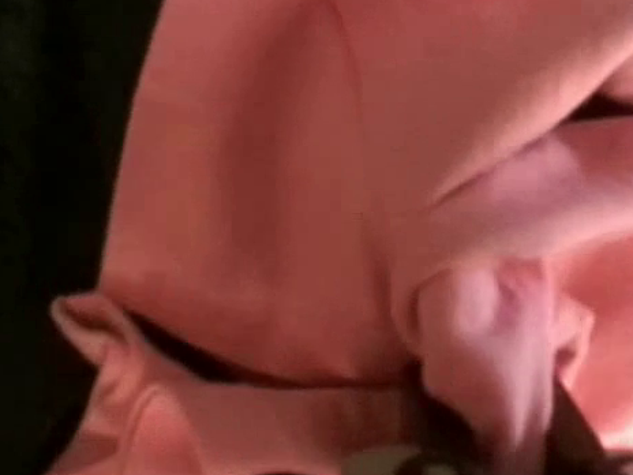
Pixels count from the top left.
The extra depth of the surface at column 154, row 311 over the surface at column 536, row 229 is 2.6 centimetres.
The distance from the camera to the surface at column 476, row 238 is 14.0 centimetres.
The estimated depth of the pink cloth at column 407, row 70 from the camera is 14.7 centimetres.
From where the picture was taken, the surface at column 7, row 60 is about 18.3 centimetres away.
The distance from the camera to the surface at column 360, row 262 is 15.2 centimetres.
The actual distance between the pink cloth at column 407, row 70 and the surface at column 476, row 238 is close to 2.7 centimetres.
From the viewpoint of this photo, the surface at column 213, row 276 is 16.2 centimetres away.
